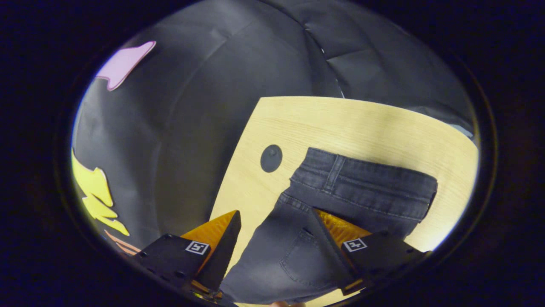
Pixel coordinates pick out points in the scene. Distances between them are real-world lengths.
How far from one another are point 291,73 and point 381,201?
1.458ft

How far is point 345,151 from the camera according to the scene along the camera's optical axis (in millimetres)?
157

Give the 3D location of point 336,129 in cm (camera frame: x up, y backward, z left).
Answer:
(4.4, -17.4, -8.9)

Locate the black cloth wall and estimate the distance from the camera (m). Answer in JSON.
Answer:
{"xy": [204, 106], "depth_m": 0.284}

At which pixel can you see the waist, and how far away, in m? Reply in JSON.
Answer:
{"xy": [366, 176], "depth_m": 0.117}

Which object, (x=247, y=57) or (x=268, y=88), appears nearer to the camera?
(x=247, y=57)

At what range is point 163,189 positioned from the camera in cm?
26.1

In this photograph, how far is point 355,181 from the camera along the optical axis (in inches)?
4.85

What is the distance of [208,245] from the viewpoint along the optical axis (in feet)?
0.208

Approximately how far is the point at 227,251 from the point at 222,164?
31.8 cm

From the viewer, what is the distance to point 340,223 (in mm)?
100

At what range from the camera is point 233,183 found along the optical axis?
12.84 inches

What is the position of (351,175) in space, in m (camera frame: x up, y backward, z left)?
(-0.022, -0.129, -0.084)

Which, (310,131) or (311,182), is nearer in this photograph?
(311,182)

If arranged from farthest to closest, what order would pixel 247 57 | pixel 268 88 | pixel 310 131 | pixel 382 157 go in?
1. pixel 268 88
2. pixel 247 57
3. pixel 310 131
4. pixel 382 157

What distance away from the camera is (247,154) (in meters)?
0.315

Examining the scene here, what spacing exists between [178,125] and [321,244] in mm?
354

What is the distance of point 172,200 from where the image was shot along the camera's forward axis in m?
0.287

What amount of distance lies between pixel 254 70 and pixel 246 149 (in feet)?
0.843
